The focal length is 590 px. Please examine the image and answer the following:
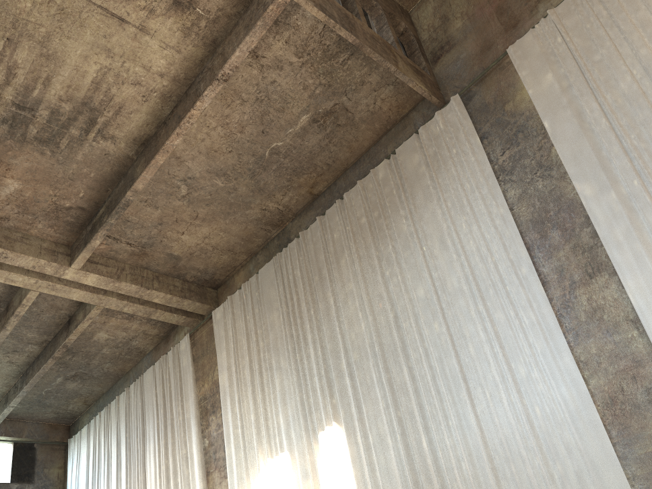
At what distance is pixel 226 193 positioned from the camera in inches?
484

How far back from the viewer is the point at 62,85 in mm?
9763

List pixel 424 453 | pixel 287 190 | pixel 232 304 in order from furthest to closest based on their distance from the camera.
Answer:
pixel 232 304
pixel 287 190
pixel 424 453

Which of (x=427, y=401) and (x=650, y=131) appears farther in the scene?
(x=427, y=401)

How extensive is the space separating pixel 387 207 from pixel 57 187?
618 centimetres

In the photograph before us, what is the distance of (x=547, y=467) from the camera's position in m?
7.10

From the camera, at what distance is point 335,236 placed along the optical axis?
11.7 m

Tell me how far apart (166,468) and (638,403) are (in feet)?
36.0

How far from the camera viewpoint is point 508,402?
25.5ft

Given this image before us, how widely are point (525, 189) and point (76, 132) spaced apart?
294 inches

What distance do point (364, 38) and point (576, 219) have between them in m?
4.24

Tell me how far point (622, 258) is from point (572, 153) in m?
1.77

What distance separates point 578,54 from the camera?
879 cm

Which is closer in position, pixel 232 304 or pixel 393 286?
pixel 393 286

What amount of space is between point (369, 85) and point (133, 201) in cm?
511

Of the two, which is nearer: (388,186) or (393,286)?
(393,286)

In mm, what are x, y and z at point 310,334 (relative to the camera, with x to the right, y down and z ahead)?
(-295, 1736, 11341)

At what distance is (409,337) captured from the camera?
946 centimetres

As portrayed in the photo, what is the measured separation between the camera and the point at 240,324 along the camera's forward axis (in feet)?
43.8

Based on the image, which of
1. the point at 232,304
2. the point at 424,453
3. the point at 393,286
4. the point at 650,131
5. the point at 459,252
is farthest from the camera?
the point at 232,304

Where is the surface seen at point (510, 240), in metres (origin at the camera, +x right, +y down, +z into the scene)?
(2.69, -0.05, 8.65)

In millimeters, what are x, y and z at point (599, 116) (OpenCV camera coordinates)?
(3676, -1700, 8221)

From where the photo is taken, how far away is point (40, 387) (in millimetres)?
17251
